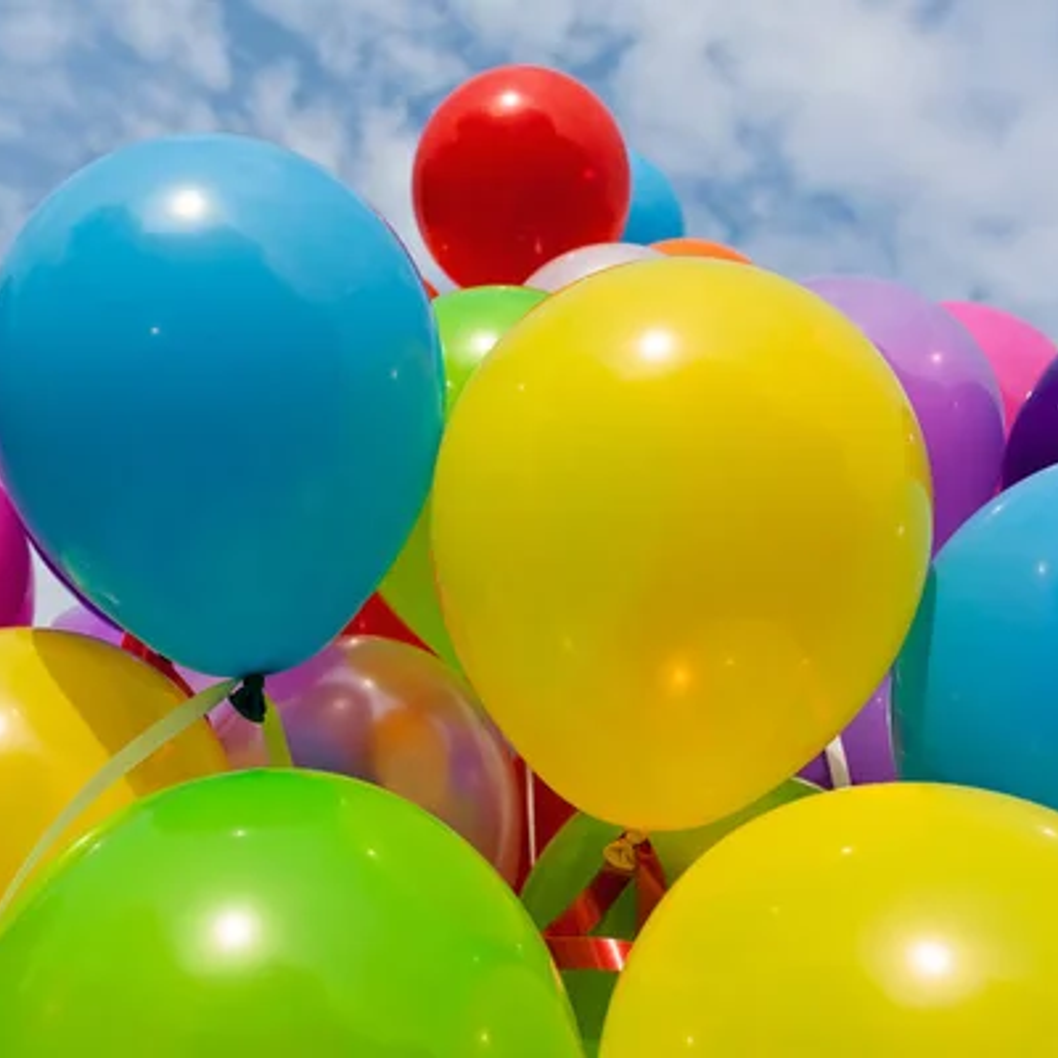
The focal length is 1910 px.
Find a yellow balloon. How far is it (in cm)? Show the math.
Location: (681, 535)
Edges: (633, 826), (723, 265)
Apparent span = √((723 − 633)² + (826 − 265)²) = 568 px
True span ≈ 29.3 cm
Depth = focal length × true span / apparent span = 1910 × 29.3 / 568 = 98.5 cm
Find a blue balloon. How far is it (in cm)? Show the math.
Location: (215, 395)
Edges: (162, 141), (273, 670)
Apparent span = √((273 − 162)² + (670 − 141)²) = 541 px
True span ≈ 29.2 cm
Depth = focal length × true span / apparent span = 1910 × 29.2 / 541 = 103.1 cm
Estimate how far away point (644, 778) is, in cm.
101.0
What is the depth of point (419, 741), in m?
1.226
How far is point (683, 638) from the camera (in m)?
0.971
